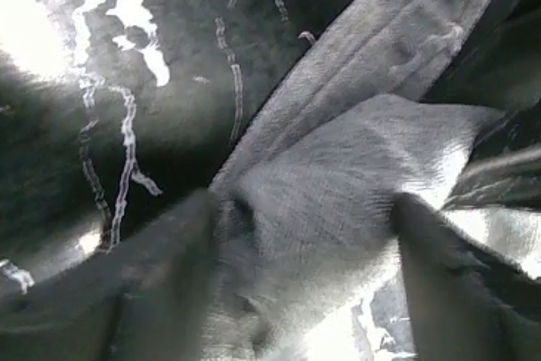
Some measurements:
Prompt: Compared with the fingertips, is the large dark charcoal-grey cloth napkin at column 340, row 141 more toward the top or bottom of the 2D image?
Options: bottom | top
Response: top

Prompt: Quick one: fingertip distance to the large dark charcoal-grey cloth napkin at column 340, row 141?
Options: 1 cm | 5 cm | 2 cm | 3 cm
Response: 3 cm

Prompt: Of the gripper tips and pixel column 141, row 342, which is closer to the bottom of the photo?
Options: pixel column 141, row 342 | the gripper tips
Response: pixel column 141, row 342

